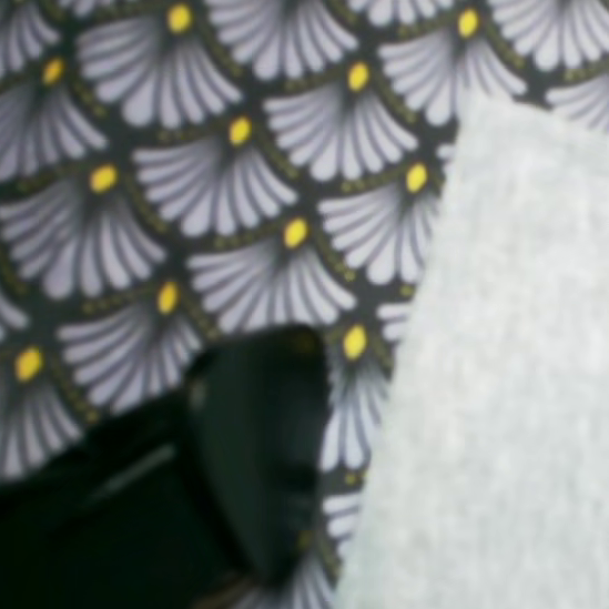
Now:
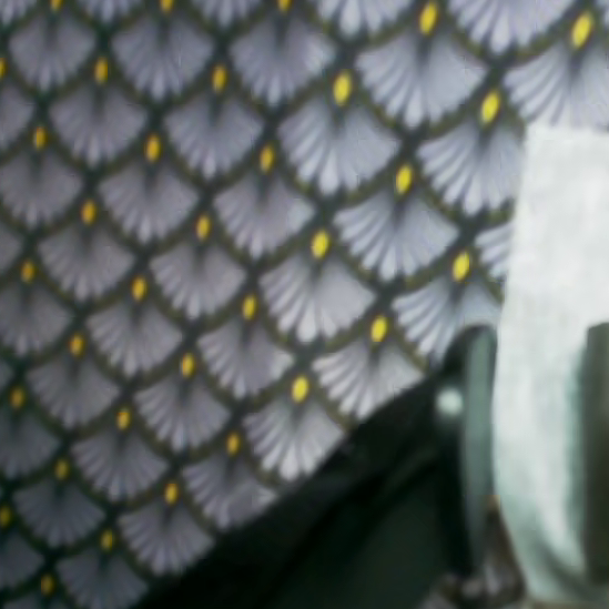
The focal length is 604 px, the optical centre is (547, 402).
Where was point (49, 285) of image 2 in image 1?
out of view
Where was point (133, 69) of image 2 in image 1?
out of view
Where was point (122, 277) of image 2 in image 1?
out of view
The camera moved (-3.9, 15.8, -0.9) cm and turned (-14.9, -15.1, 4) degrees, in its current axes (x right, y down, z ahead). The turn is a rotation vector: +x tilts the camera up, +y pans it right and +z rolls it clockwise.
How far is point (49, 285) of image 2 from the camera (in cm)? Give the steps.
Match in image 1: out of view, so can't triangulate
Depth by eye: about 18.2 cm
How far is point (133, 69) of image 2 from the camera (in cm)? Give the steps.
Match in image 1: out of view, so can't triangulate
Depth by eye: about 16.8 cm
